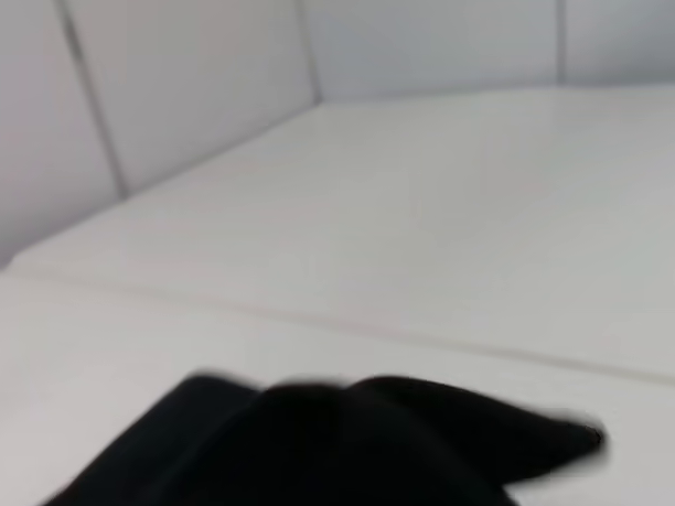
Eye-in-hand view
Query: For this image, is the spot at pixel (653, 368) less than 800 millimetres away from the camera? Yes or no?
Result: Yes.
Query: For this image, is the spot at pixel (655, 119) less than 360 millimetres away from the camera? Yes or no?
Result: No.
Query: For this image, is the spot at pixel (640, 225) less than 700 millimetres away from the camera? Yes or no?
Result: Yes.
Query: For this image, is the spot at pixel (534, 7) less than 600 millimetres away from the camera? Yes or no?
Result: No.
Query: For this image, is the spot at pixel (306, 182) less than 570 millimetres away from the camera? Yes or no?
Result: No.
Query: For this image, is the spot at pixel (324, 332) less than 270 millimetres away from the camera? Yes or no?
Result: No.
